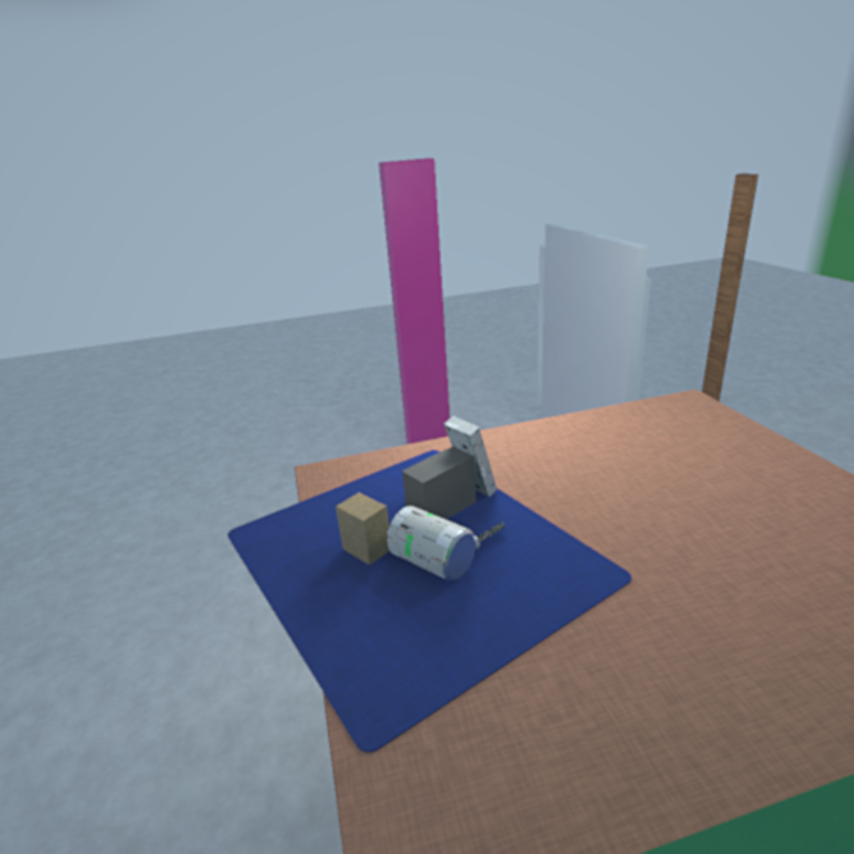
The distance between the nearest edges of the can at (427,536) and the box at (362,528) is 15 millimeters.
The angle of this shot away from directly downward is 63°.
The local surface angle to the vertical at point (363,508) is 89°.
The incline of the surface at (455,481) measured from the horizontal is 90°.
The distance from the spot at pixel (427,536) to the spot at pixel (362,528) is 98 millimeters.
